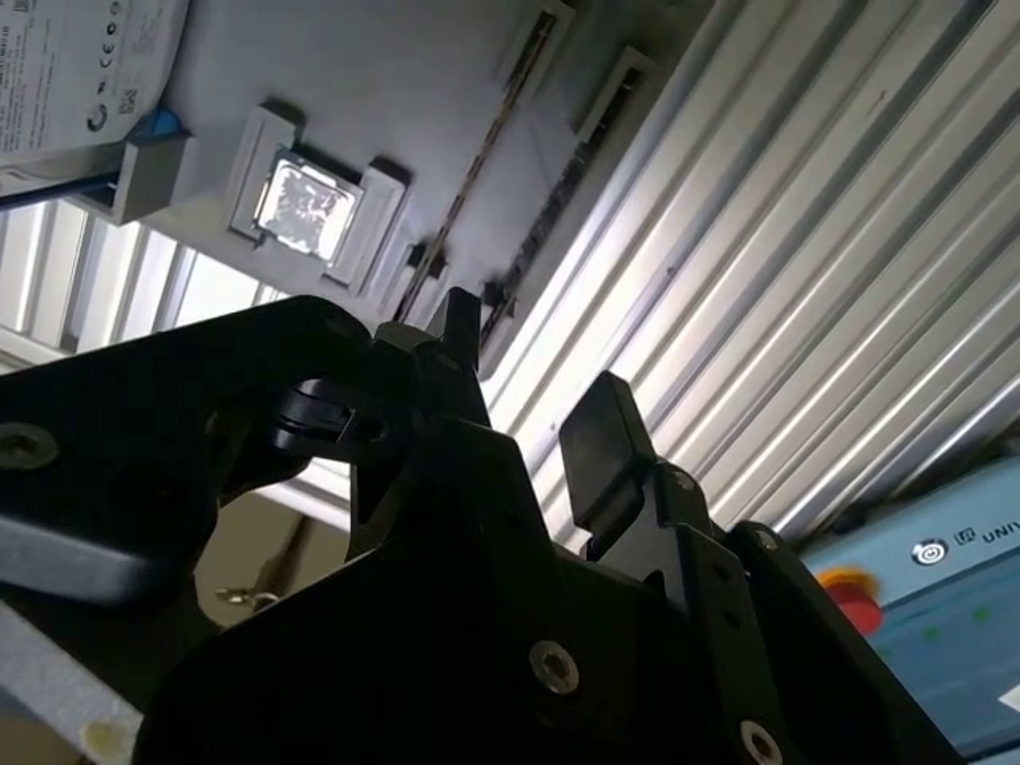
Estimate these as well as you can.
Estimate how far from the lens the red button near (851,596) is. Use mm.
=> 318 millimetres
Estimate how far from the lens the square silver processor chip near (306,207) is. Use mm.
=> 259 millimetres
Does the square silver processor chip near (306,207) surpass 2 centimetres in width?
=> yes
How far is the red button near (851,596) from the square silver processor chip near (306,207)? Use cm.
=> 32.0 centimetres
